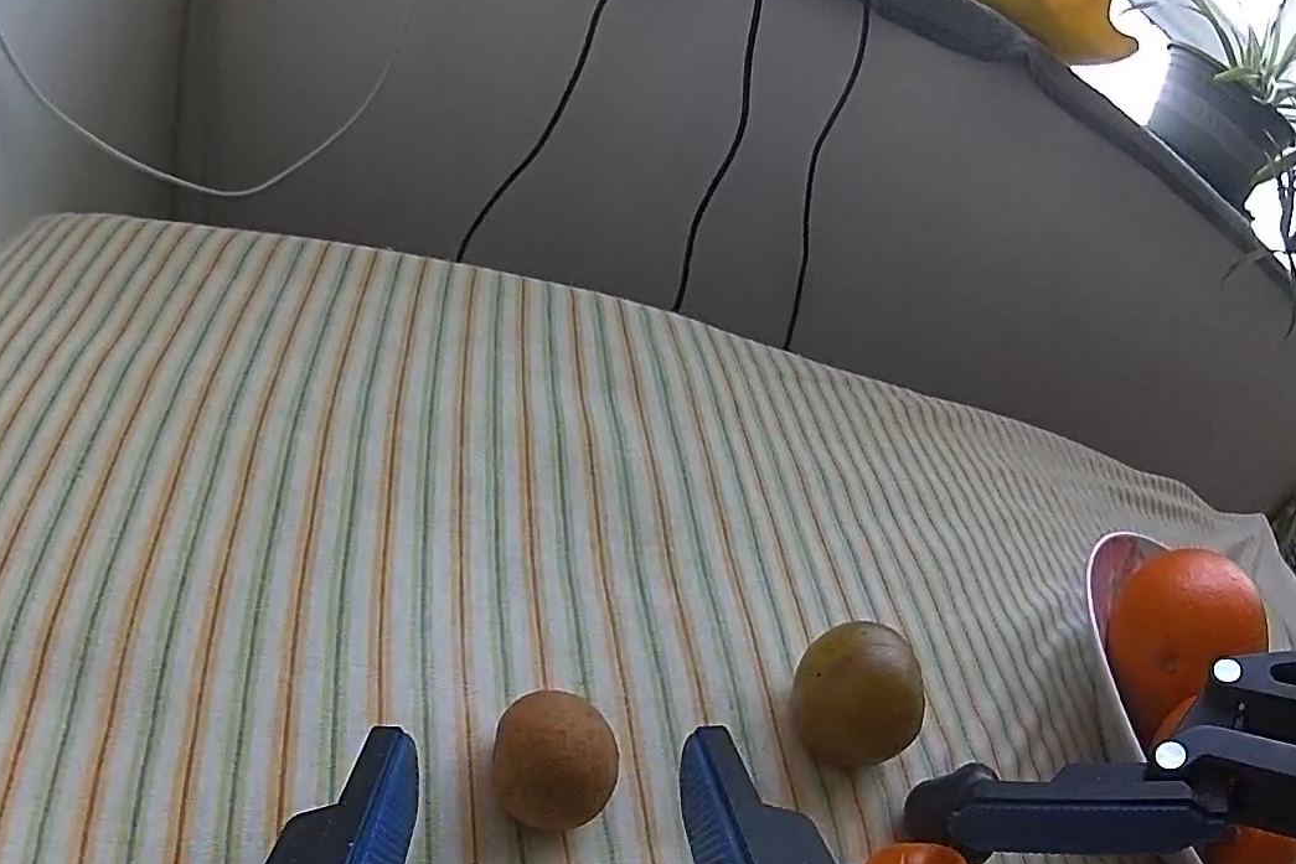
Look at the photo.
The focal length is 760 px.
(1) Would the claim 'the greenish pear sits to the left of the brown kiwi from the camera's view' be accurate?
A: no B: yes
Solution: A
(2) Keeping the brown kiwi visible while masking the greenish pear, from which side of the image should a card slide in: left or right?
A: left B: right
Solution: B
